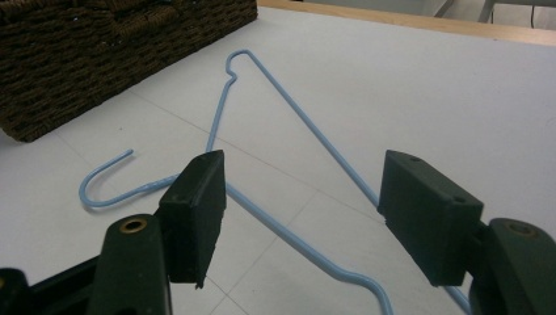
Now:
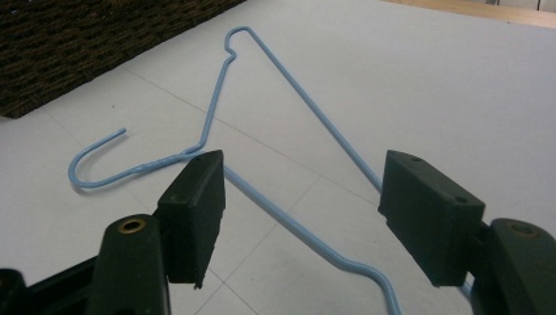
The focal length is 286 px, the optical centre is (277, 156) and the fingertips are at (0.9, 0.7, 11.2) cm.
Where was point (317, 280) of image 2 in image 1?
[315, 290]
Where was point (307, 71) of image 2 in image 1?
[304, 91]
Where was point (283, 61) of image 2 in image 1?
[282, 81]
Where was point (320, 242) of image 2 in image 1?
[318, 254]
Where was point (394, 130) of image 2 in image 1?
[389, 145]
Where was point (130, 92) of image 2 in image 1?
[137, 115]
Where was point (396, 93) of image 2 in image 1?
[390, 110]
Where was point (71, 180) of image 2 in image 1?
[81, 200]
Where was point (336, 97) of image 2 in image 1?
[332, 115]
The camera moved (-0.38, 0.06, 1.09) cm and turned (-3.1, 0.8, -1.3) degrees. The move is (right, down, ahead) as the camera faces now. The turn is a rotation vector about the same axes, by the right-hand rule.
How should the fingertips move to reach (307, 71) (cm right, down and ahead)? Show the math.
Match in image 1: (304, 91)
Lens distortion: small
Corrected for the turn = (304, 91) rotated by (3.1, -0.8, 1.3) degrees = (302, 75)
Disparity in x = 302 − 307 = -5 px, too small to triangulate
Depth by eye ≈ 28.8 cm
Right of the camera = (x − centre x) × depth / focal length = (307 − 277) × 28.8 / 286 = 3.0 cm
Down from the camera = (y − centre y) × depth / focal length = (71 − 156) × 28.8 / 286 = -8.6 cm
From the fingertips = (right, down, depth) − fingertips = (3.0, -8.6, 28.8) − (0.9, 0.7, 11.2) = (2.1, -9.3, 17.6) cm
Would the fingertips close on that exact spot? no
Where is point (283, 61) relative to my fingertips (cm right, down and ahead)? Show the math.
Match in image 1: (282, 81)
Lens distortion: small
Corrected for the turn = (282, 81) rotated by (3.1, -0.8, 1.3) degrees = (280, 64)
Disparity in x = 280 − 283 = -3 px, too small to triangulate
Depth by eye ≈ 30.7 cm
Right of the camera = (x − centre x) × depth / focal length = (283 − 277) × 30.7 / 286 = 0.6 cm
Down from the camera = (y − centre y) × depth / focal length = (61 − 156) × 30.7 / 286 = -10.2 cm
From the fingertips = (right, down, depth) − fingertips = (0.6, -10.2, 30.7) − (0.9, 0.7, 11.2) = (-0.3, -10.9, 19.5) cm
Would the fingertips close on that exact spot? no
